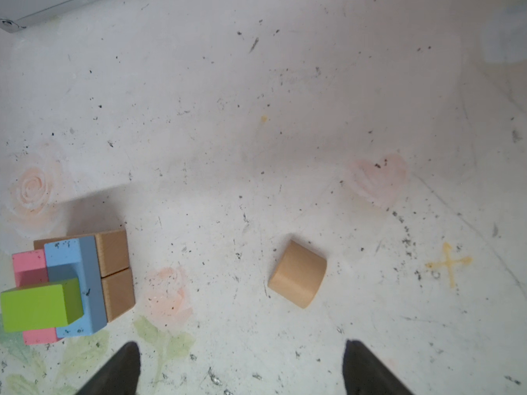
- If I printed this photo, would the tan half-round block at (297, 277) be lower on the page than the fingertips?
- No.
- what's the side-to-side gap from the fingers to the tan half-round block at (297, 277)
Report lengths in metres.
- Close to 0.038 metres to the right.
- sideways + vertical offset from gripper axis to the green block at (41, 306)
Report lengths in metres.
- You'd move 0.122 metres to the left and 0.035 metres down.
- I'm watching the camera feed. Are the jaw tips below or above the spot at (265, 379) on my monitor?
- The jaw tips appear above the spot at (265, 379) in the camera image.
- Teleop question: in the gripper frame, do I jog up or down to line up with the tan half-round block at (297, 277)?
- You'd move down.
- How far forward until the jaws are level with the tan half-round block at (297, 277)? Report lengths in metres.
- Around 0.071 metres forward.
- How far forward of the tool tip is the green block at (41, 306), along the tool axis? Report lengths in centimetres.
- Something like 5.8 centimetres.
